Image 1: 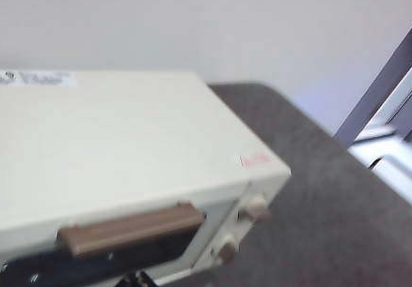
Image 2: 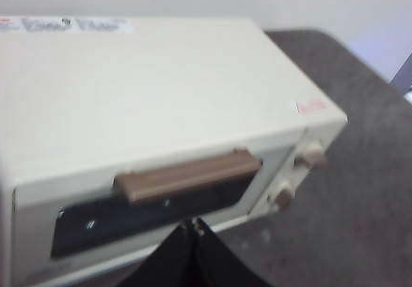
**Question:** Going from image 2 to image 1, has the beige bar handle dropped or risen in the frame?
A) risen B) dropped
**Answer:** B

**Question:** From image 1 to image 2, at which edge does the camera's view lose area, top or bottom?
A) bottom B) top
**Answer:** B

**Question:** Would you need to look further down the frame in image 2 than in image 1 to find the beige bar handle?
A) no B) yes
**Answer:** A

